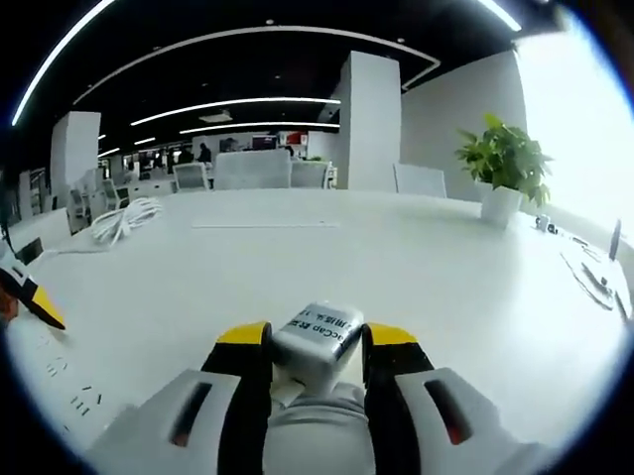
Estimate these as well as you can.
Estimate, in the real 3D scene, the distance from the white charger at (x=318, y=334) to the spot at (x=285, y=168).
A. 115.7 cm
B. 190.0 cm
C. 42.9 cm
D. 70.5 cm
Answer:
A
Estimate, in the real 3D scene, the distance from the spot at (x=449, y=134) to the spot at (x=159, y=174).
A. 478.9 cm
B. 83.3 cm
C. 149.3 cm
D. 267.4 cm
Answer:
A
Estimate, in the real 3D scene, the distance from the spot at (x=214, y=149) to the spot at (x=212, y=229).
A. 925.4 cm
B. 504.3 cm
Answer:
B
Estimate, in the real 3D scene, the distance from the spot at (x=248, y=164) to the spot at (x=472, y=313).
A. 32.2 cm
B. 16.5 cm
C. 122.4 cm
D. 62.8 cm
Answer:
C
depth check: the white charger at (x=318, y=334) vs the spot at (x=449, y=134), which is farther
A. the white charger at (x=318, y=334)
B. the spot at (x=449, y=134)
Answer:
B
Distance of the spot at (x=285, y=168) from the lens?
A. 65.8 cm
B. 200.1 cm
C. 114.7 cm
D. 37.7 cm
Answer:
C
